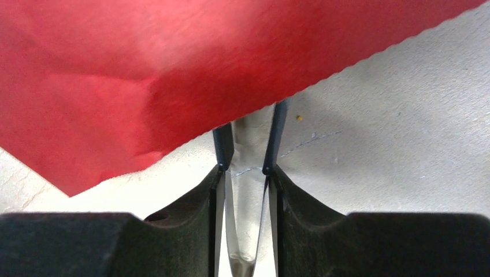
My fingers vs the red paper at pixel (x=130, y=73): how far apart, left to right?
Left 57 millimetres

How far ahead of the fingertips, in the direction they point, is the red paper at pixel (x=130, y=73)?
21 millimetres

